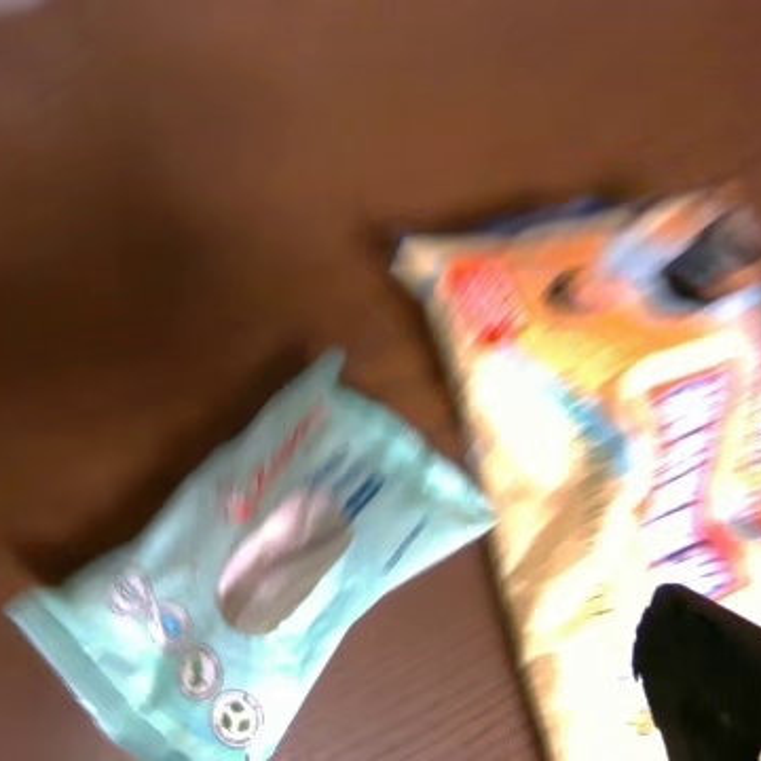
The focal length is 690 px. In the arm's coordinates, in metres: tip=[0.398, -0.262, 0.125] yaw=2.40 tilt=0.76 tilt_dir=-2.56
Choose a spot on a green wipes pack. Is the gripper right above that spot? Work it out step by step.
Green wipes pack: pixel (187, 633)
Where the gripper would land: (222, 600)
Gap right in the image ≈ -0.008 m
Gap up in the image ≈ -0.007 m
Image right, in the arm's axes = (cos(yaw), sin(yaw)) = (cos(2.40), sin(2.40)) = (-0.737, 0.675)
Image up, in the arm's axes = (-sin(yaw), cos(yaw)) = (-0.675, -0.737)
Move = gap right × image right + gap up × image up = -0.008 × (-0.737, 0.675) + (-0.007) × (-0.675, -0.737) = (0.011, 0.000) m
Target = tip + move = (0.398, -0.262) + (0.011, 0.000) = (0.409, -0.262) m
Distance to move = √(0.011² + 0.000²) = 0.011 m
Lined up (within 0.02 m)? 0.011 < 0.02, so yes
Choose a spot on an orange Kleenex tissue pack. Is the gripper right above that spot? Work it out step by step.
Orange Kleenex tissue pack: pixel (616, 341)
Where the gripper would land: (222, 600)
Gap right in the image ≈ 0.106 m
Gap up in the image ≈ 0.072 m
Image right, in the arm's axes = (cos(yaw), sin(yaw)) = (cos(2.40), sin(2.40)) = (-0.737, 0.675)
Image up, in the arm's axes = (-sin(yaw), cos(yaw)) = (-0.675, -0.737)
Move = gap right × image right + gap up × image up = 0.106 × (-0.737, 0.675) + 0.072 × (-0.675, -0.737) = (-0.127, 0.018) m
Target = tip + move = (0.398, -0.262) + (-0.127, 0.018) = (0.271, -0.244) m
Distance to move = √((-0.127)² + 0.018²) = 0.128 m
Lined up (within 0.02 m)? 0.128 ≥ 0.02, so no
